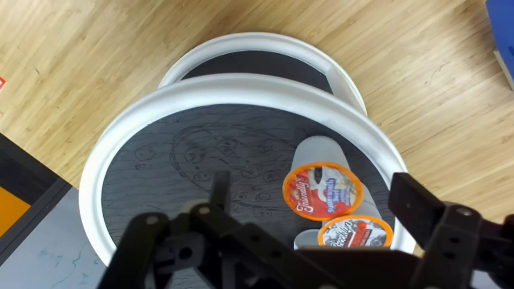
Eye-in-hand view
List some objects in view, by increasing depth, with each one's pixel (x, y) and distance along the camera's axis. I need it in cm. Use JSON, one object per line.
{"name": "coffee pod", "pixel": [319, 185], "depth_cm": 17.9}
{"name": "coffee pod", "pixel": [356, 230], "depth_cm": 19.5}

